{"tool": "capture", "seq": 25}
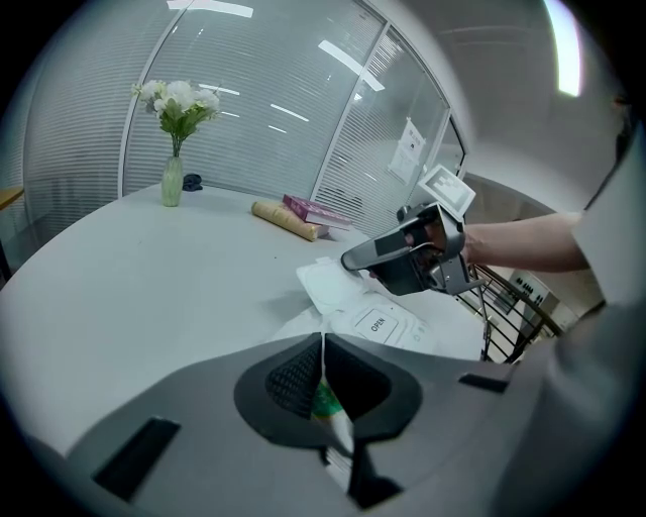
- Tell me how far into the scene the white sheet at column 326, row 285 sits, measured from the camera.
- 0.161m
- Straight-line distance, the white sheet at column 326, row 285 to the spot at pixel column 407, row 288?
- 0.126m
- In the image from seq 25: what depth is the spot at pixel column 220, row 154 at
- 0.574m
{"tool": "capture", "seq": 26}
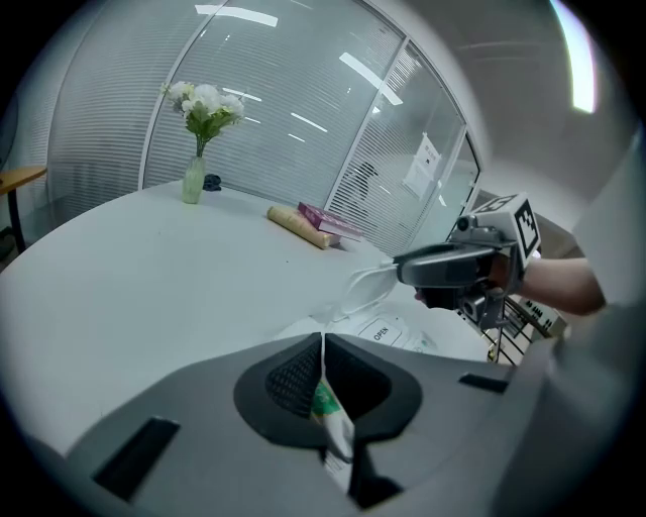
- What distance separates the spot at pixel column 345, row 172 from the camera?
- 0.878m
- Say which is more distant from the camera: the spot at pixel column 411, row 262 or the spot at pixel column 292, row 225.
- the spot at pixel column 292, row 225
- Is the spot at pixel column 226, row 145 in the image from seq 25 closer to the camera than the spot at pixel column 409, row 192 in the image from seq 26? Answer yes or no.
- yes
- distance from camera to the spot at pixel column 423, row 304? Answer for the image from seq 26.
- 0.377m
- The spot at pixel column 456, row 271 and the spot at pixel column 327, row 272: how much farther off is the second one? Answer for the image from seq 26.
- 0.199m
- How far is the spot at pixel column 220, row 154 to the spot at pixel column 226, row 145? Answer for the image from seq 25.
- 0.053m
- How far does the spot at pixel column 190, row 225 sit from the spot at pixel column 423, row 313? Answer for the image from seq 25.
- 0.523m
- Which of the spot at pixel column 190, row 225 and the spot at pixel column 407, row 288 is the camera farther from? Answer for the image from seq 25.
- the spot at pixel column 190, row 225
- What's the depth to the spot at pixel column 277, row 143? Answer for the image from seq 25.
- 0.667m
